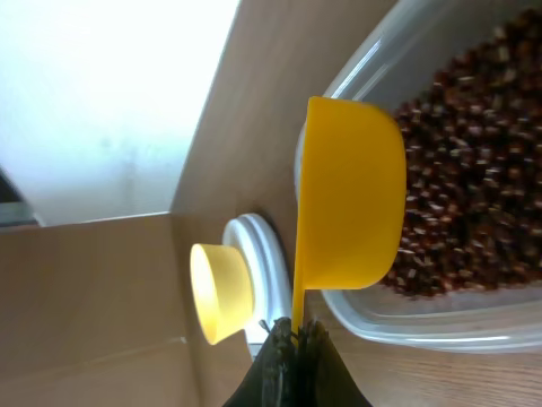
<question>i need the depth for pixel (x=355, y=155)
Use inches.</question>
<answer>4</answer>
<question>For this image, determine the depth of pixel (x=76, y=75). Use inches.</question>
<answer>22</answer>
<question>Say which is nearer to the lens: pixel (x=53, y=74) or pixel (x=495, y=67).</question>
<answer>pixel (x=495, y=67)</answer>
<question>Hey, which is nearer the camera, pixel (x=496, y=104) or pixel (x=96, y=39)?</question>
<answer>pixel (x=496, y=104)</answer>
